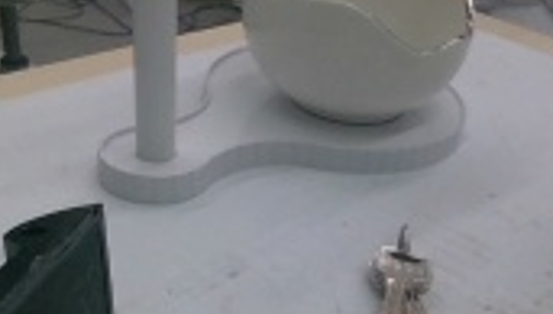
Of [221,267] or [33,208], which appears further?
[33,208]

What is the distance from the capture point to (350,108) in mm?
398

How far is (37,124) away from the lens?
0.410m

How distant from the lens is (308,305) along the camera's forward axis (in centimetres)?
29.1

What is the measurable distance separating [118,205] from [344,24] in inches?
5.70

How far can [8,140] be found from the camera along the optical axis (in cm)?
39.2

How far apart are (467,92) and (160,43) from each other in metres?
0.270

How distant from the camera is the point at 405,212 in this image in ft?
1.197

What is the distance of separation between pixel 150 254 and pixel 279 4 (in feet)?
0.492

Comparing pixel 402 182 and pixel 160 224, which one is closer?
pixel 160 224

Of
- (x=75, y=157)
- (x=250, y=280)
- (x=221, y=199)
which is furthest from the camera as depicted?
(x=75, y=157)

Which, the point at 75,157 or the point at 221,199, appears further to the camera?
the point at 75,157

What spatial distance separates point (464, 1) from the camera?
0.430 metres

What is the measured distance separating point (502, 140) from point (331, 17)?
6.29 inches

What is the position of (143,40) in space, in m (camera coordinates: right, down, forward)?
(-0.060, -0.052, 0.334)

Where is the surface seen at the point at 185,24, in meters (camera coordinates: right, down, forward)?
(-0.309, -0.450, 2.511)

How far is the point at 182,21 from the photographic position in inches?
100.55

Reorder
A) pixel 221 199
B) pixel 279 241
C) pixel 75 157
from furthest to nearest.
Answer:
pixel 75 157 → pixel 221 199 → pixel 279 241

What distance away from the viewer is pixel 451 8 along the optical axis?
0.435 meters

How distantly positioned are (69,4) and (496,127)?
90.95 inches

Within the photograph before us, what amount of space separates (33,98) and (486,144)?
0.282 meters

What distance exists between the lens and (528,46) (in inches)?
26.23

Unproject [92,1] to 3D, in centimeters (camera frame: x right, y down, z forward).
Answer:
(-65.6, -54.7, 262.0)
